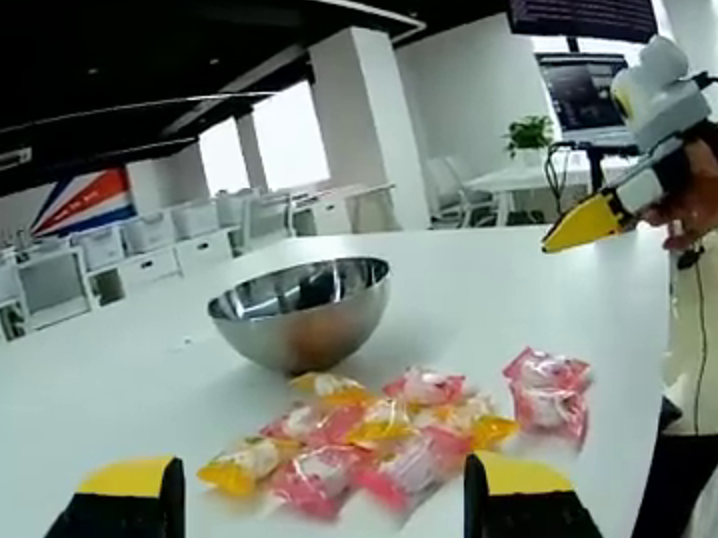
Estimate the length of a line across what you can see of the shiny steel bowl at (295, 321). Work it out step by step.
Physical span ≈ 15.8 cm
Opposite edges: (224, 337), (386, 301)
Span in the image = √((386 - 224)² + (337 - 301)²) = 166 px
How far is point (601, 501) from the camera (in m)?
0.168
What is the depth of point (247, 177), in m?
5.596
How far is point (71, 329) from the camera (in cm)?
87.4
